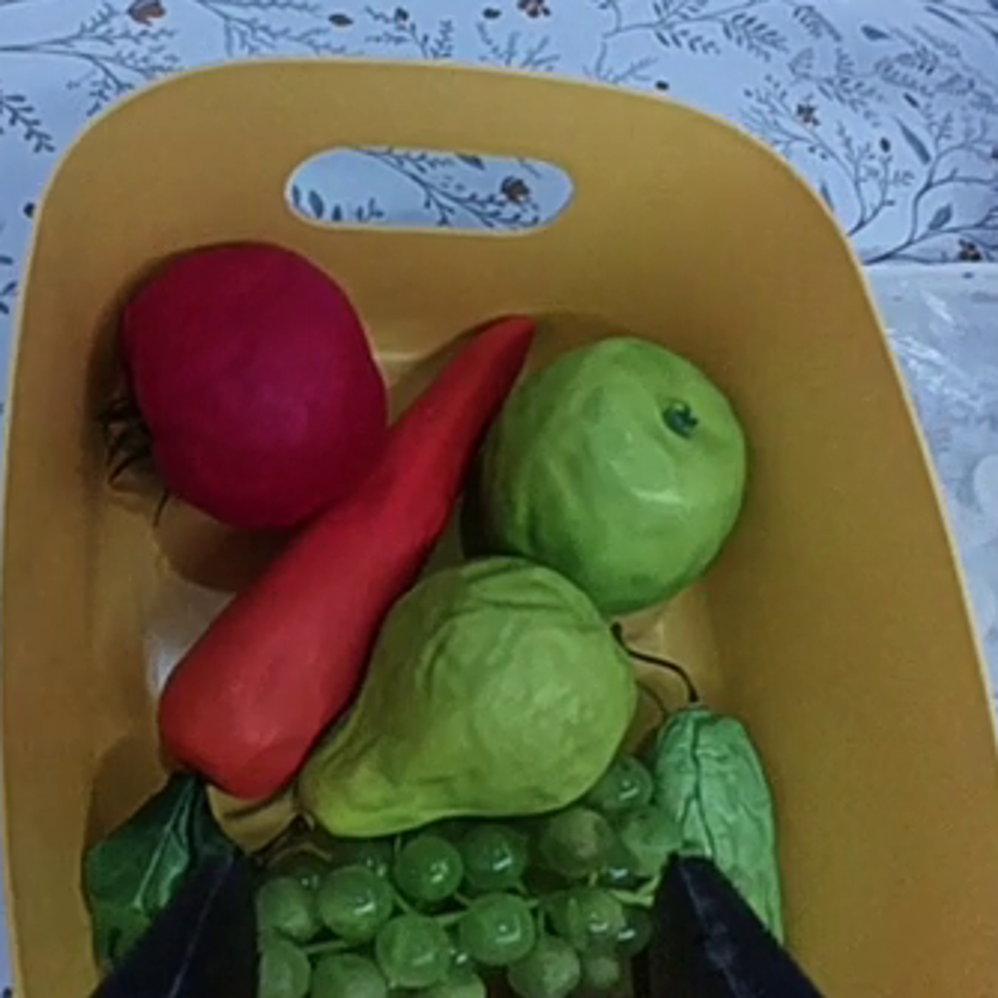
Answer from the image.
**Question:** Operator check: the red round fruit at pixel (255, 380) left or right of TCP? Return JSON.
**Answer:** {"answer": "left"}

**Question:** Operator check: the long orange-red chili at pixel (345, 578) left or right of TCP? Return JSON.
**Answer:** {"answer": "left"}

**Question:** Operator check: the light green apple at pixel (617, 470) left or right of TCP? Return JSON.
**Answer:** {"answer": "right"}

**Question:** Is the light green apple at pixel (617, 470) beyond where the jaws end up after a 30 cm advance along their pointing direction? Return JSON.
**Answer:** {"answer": false}

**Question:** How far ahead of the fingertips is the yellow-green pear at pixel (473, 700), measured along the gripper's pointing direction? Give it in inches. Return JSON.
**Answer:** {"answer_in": 4.4}

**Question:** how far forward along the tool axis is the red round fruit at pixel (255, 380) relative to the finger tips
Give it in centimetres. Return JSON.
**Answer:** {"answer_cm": 15.3}

